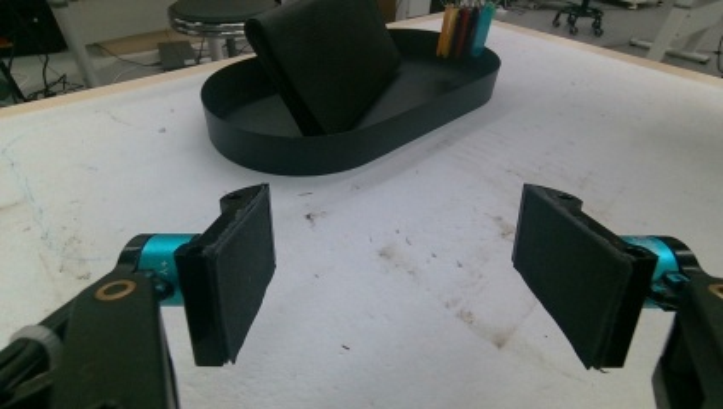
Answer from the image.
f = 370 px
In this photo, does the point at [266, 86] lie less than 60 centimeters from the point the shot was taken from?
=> yes
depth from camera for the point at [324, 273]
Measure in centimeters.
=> In this image, the depth of the point at [324, 273] is roughly 18.6 centimeters.
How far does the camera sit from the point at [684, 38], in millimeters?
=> The point at [684, 38] has a depth from the camera of 2335 millimeters.
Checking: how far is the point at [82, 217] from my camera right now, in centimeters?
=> The estimated depth of the point at [82, 217] from the camera is 20.8 centimeters.
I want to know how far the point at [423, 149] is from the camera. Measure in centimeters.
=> The distance between the lens and the point at [423, 149] is 28.1 centimeters.
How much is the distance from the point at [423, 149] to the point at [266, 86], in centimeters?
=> From the point at [423, 149] to the point at [266, 86] it is 16.2 centimeters.
